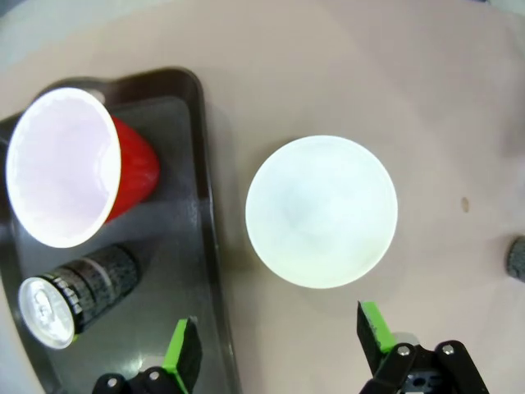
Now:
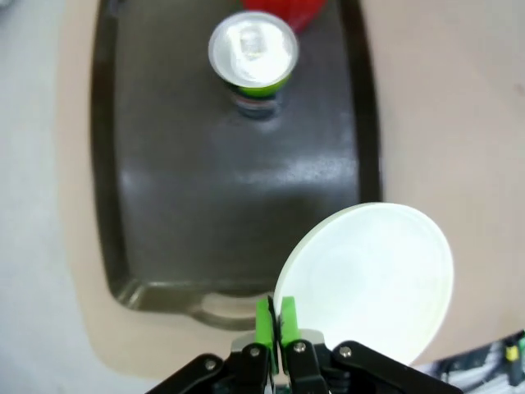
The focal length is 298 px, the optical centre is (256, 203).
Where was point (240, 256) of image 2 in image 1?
out of view
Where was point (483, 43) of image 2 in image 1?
[433, 123]
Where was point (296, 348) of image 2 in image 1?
on the gripper
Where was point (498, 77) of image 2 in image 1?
[452, 170]
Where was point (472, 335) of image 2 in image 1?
out of view
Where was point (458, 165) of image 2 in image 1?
hidden
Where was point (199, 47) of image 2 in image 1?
hidden
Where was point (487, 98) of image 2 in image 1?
[427, 210]
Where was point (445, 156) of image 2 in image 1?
[345, 305]
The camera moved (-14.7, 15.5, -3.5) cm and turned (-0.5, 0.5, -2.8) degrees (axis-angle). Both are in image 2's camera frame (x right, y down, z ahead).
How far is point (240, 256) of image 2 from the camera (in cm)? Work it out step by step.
In image 1: out of view, so can't triangulate
Estimated depth: about 29.2 cm
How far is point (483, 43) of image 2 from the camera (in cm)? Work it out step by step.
In image 1: (433, 123)
Lens distortion: too large to triangulate
Estimated depth: about 28.9 cm
